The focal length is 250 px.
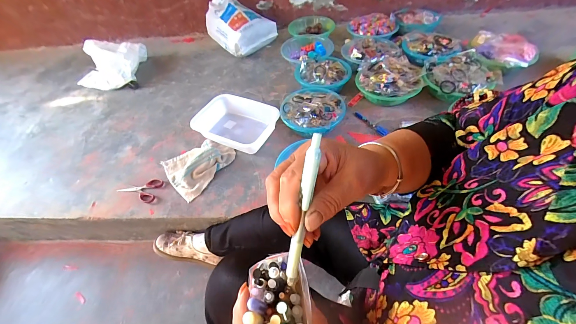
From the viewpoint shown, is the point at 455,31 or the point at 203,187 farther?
the point at 455,31

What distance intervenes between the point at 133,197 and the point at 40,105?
919 millimetres

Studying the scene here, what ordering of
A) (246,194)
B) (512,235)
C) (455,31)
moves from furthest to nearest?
1. (455,31)
2. (246,194)
3. (512,235)

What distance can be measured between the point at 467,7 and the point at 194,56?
5.136ft

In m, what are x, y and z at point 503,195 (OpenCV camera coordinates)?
(0.176, 0.027, 0.204)

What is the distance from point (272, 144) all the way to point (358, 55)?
582 mm

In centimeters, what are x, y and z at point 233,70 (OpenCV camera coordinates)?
(-28.0, -47.1, 128.3)

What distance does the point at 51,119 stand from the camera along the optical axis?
3.797ft

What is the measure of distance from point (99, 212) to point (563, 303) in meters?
1.007

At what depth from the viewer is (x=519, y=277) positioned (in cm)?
16.4

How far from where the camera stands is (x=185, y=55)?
4.478 feet

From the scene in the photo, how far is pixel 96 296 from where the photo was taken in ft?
2.661

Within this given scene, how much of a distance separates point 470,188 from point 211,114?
0.903 meters

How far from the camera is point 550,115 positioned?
194 millimetres

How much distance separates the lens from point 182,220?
0.764m

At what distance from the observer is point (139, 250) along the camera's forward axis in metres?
0.892

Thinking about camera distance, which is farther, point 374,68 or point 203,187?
point 374,68

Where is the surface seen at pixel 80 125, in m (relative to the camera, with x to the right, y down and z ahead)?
(-0.913, -0.160, 1.100)

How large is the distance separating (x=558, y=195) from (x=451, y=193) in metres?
0.111

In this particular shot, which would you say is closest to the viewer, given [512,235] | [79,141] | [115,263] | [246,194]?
[512,235]

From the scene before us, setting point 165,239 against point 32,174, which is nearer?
point 165,239

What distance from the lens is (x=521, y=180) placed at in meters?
0.194

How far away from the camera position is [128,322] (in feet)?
2.517
